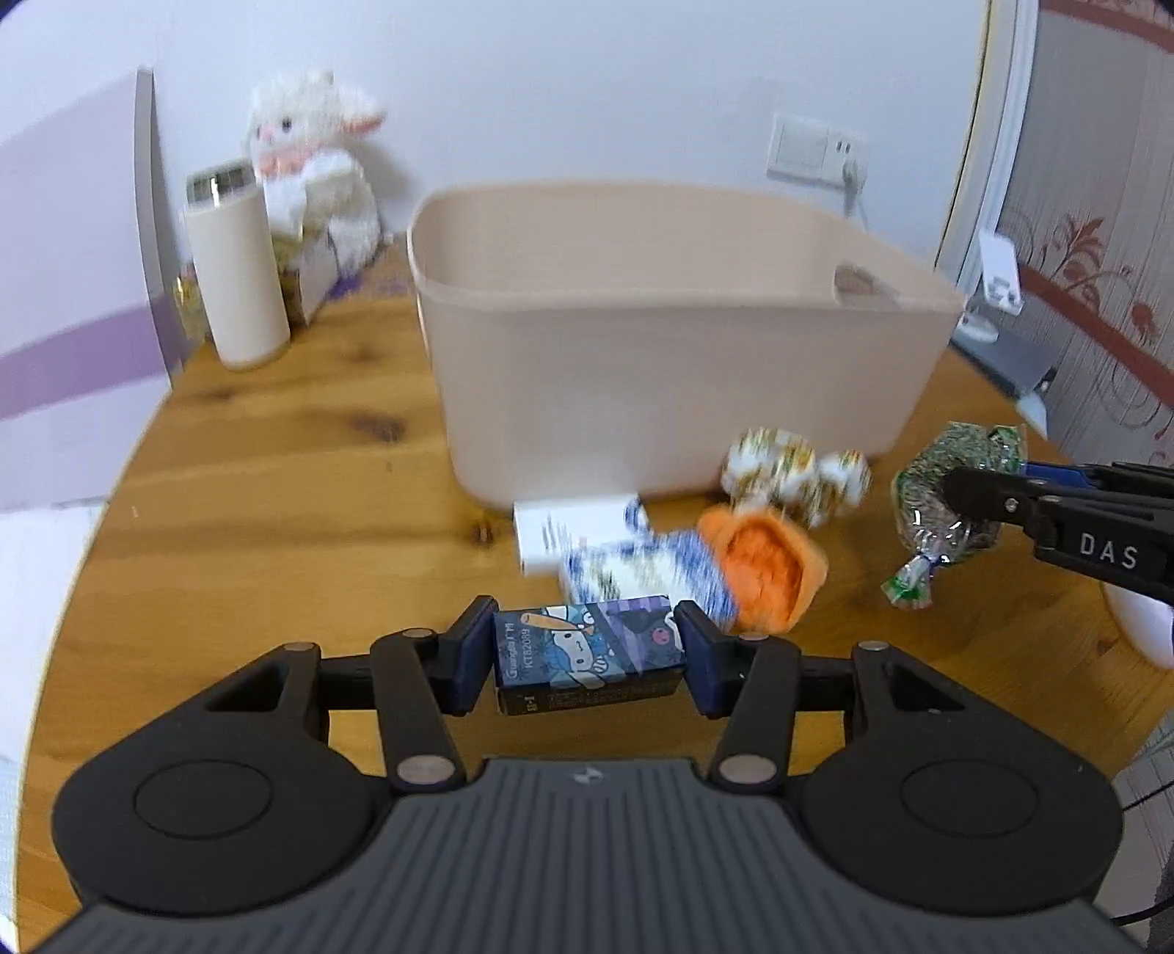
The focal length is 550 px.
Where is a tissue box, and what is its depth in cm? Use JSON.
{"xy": [585, 654], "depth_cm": 13.1}
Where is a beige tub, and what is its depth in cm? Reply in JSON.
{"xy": [609, 332], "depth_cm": 19.1}
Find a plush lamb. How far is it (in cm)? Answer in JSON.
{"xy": [303, 117], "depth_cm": 38.6}
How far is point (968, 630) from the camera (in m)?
0.224
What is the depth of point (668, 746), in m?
0.185
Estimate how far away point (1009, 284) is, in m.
0.543
